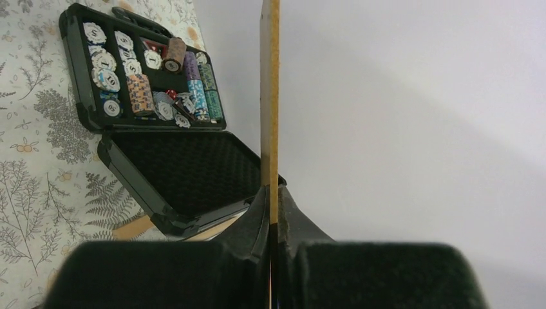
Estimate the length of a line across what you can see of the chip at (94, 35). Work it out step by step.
Real span ≈ 3.9 cm
Endpoints: (93, 22), (96, 44)
Span in pixels = √((96 - 93)² + (44 - 22)²) = 22 px
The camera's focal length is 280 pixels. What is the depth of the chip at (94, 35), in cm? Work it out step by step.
Depth = focal length × real span / span in pixels = 280 × 3.9 / 22 = 49.6 cm
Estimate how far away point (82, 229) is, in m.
0.416
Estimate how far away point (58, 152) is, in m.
0.416
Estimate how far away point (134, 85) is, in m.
0.484
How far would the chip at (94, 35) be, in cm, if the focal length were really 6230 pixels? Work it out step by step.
Depth = focal length × real span / span in pixels = 6230 × 3.9 / 22 = 1104.4 cm
